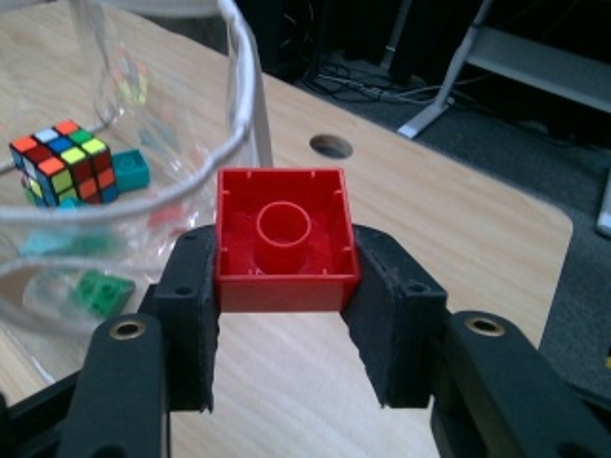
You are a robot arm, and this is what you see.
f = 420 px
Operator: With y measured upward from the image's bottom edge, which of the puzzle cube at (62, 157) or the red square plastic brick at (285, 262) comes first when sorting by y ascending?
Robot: the red square plastic brick
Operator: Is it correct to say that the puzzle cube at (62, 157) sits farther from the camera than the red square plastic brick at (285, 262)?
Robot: yes
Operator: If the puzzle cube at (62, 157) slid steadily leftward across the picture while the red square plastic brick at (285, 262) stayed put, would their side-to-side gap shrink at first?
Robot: no
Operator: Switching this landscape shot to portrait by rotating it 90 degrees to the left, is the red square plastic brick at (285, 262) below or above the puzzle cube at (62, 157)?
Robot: above
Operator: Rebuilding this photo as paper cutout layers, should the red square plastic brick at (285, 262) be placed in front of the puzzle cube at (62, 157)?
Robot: yes
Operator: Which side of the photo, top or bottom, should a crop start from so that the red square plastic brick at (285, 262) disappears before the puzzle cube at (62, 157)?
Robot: bottom
